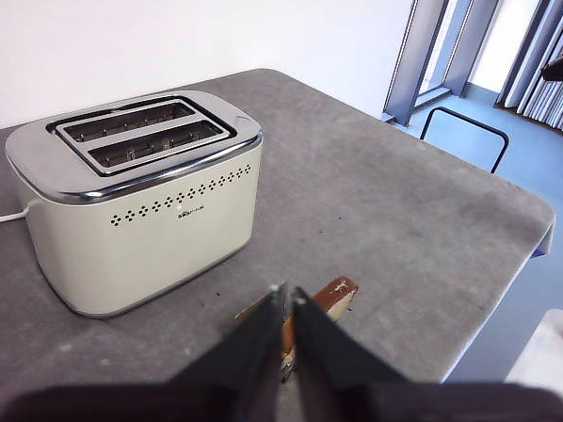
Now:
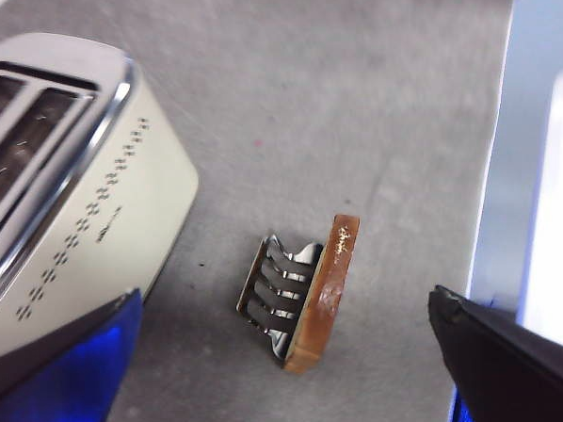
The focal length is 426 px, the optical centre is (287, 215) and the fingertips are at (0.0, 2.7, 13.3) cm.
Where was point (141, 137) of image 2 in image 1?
[240, 174]
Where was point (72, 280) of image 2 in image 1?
[149, 227]
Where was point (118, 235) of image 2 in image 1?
[190, 224]
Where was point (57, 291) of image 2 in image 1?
[140, 225]
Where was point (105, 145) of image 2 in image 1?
[221, 162]
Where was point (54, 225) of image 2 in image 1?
[164, 185]
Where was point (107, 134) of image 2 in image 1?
[225, 156]
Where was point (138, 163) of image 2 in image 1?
[229, 189]
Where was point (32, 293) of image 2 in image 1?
[129, 212]
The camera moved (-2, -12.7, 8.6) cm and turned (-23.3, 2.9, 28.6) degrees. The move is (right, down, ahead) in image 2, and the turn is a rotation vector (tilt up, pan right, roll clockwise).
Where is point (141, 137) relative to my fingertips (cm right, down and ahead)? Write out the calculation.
Same point in image 1: (240, 174)
Lens distortion: small
Corrected for the turn = (240, 174) rotated by (23.3, -2.9, -28.6) degrees = (150, 27)
Parallax in y = 27 - 137 = -110 px
Pixels from centre = 27 - 215 = -188 px
Depth = (focal length × move down - pixels from centre × move ahead) / parallax = (426 × (-12.7) - (-188) × 8.6) / (-110) = (-5410.2 - (-1616.8)) / (-110) = -3793.4 / (-110) = 34.5 cm
Right of the camera = (x - centre x) × depth / focal length = (141 - 287) × 34.5 / 426 = -11.8 cm
Down from the camera = (y - centre y) × depth / focal length = (137 - 215) × 34.5 / 426 = -6.3 cm
Offset = (right, down, depth) - fingertips = (-11.8, -6.3, 34.5) - (0.0, 2.7, 13.3) = (-11.8, -9.0, 21.2) cm
If I closed now, would that point be between the fingertips? no
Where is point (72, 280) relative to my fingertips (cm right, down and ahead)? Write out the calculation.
Same point in image 1: (149, 227)
Lens distortion: small
Corrected for the turn = (149, 227) rotated by (23.3, -2.9, -28.6) degrees = (99, 129)
Parallax in y = 129 - 280 = -151 px
Pixels from centre = 129 - 215 = -86 px
Depth = (focal length × move down - pixels from centre × move ahead) / parallax = (426 × (-12.7) - (-86) × 8.6) / (-151) = (-5410.2 - (-739.6)) / (-151) = -4670.6 / (-151) = 30.9 cm
Right of the camera ≈ -15.4 cm
Down from the camera ≈ 4.7 cm
Offset = (right, down, depth) - fingertips = (-15.4, 4.7, 30.9) - (0.0, 2.7, 13.3) = (-15.4, 2.0, 17.6) cm
If I closed now, would that point be between the fingertips? no
